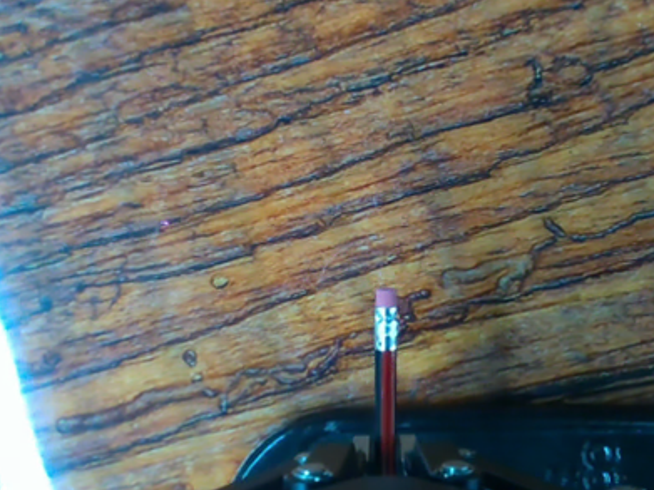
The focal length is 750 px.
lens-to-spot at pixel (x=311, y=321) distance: 0.31m
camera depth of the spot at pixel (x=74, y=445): 0.32m
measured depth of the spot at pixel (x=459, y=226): 0.30m
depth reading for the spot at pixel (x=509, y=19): 0.29m
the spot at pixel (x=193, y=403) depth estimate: 0.31m
